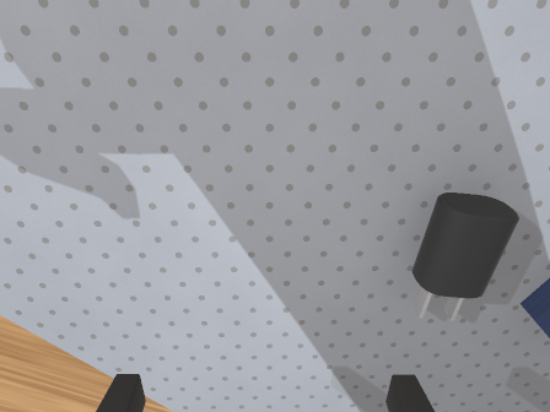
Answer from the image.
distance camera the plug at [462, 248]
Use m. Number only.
0.132

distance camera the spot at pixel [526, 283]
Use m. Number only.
0.164

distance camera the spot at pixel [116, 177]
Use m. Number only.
0.139

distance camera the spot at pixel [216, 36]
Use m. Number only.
0.121

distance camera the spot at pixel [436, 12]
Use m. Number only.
0.121

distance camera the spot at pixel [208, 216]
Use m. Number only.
0.147

